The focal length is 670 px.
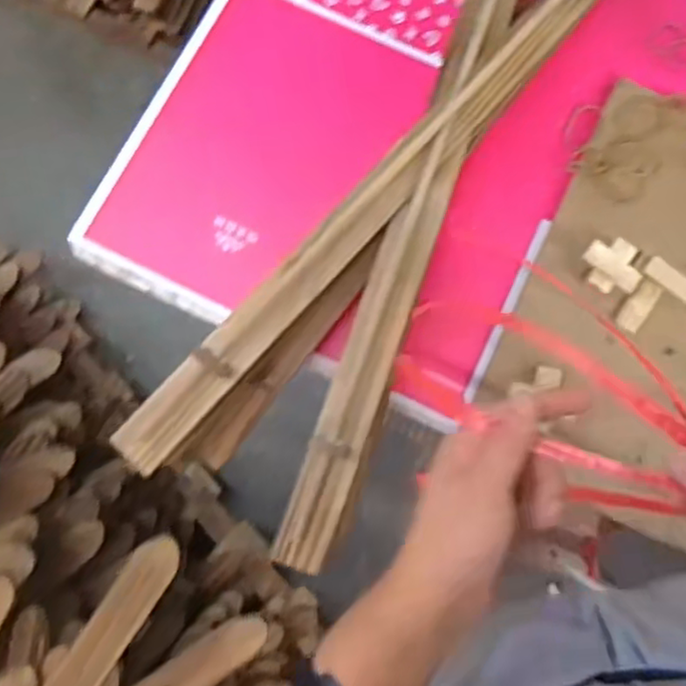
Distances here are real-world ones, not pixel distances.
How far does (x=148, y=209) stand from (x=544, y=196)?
0.51 m

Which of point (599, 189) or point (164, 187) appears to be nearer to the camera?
point (599, 189)

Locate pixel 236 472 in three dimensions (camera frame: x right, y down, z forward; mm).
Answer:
(-203, 241, 1463)

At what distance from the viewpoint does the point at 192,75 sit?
0.86 m

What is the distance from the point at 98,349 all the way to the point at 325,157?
2.370ft

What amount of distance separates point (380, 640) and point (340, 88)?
0.78m

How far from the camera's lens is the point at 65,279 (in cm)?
157.9

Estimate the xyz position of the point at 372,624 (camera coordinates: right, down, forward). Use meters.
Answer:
(0.019, 0.148, 0.406)

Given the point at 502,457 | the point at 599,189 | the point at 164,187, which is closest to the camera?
the point at 502,457

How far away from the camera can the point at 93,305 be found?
1470 millimetres

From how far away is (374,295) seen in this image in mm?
645

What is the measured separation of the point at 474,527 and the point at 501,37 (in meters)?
0.49

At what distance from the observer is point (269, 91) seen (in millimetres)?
927

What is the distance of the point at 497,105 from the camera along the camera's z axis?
66.4cm

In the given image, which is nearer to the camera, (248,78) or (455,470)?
(455,470)

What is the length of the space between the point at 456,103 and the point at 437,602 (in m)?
0.45

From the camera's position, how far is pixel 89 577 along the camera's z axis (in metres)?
1.04

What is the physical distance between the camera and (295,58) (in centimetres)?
91.9

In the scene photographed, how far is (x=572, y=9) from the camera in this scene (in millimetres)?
650

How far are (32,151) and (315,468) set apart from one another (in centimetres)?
119.1

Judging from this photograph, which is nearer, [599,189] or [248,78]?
[599,189]

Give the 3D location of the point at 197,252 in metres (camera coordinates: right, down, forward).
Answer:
(-0.199, -0.135, 0.964)

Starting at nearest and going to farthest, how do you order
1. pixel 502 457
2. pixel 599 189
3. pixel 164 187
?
pixel 502 457 < pixel 599 189 < pixel 164 187
